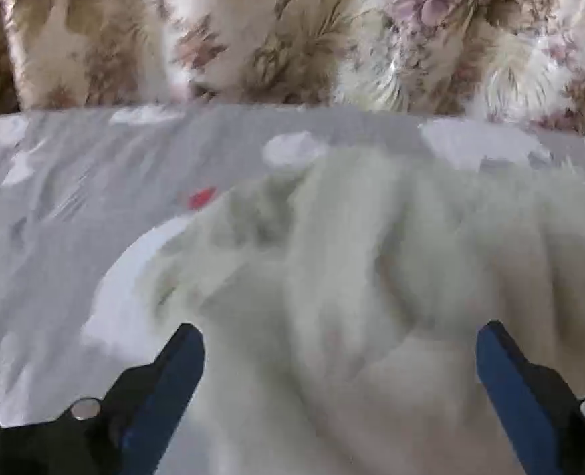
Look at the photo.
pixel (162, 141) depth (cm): 35.8
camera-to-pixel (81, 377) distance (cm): 21.5
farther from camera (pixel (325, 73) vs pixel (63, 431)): pixel (325, 73)
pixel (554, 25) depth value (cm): 43.0
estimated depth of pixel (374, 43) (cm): 46.3
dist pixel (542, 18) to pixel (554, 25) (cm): 2.0
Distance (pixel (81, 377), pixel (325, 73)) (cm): 47.2
